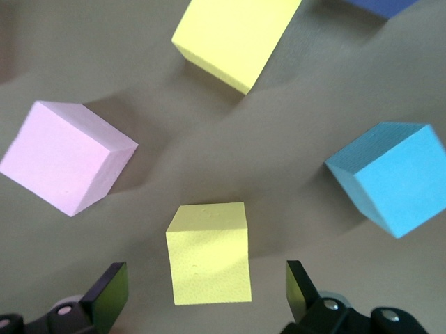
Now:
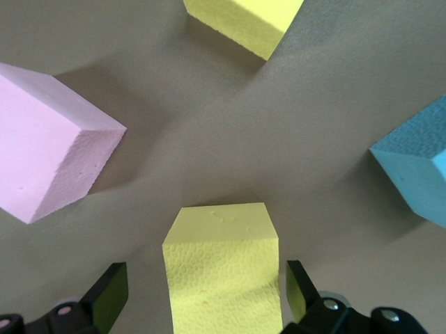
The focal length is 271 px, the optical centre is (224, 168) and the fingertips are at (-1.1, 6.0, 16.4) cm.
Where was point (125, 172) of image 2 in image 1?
[136, 178]
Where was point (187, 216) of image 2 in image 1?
[184, 212]
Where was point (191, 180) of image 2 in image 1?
[187, 184]
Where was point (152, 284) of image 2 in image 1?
[156, 264]
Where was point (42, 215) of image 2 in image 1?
[79, 210]
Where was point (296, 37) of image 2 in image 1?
[268, 76]
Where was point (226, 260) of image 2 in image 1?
[210, 244]
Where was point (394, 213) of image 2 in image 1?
[344, 212]
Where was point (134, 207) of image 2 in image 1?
[143, 205]
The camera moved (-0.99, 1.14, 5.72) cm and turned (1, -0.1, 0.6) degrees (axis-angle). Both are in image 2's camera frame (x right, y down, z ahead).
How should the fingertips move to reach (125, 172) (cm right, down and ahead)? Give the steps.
Same point in image 1: (136, 178)
Lens distortion: small
With the camera's turn undone = (136, 178) rotated by (-1, 0.1, -0.6) degrees = (137, 184)
Parallax in x = 137 - 125 = 12 px
Pixels from centre = 137 - 224 = -87 px
Depth = (focal length · move right - pixels from centre · move ahead) / parallax = (271 · (-0.99) - (-87) · 5.72) / 12 = (-268.29 - (-497.64)) / 12 = 229.35 / 12 = 19.1 cm
Right of the camera = (x - centre x) · depth / focal length = (125 - 224) · 19.1 / 271 = -7.0 cm
Down from the camera = (y - centre y) · depth / focal length = (172 - 168) · 19.1 / 271 = 0.3 cm
Offset = (right, down, depth) - fingertips = (-7.0, 0.3, 19.1) - (-1.1, 6.0, 16.4) = (-5.9, -5.7, 2.7) cm
If I closed now, would that point be between the fingertips? no
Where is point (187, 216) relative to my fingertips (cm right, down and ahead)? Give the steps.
Same point in image 1: (184, 212)
Lens distortion: small
With the camera's turn undone = (184, 212) rotated by (-1, 0.1, -0.6) degrees = (185, 217)
Parallax in x = 185 - 187 = -2 px, too small to triangulate
Depth by eye ≈ 17.7 cm
Right of the camera = (x - centre x) · depth / focal length = (187 - 224) · 17.7 / 271 = -2.4 cm
Down from the camera = (y - centre y) · depth / focal length = (216 - 168) · 17.7 / 271 = 3.1 cm
Offset = (right, down, depth) - fingertips = (-2.4, 3.1, 17.7) - (-1.1, 6.0, 16.4) = (-1.3, -2.9, 1.3) cm
If I closed now, would that point be between the fingertips? no
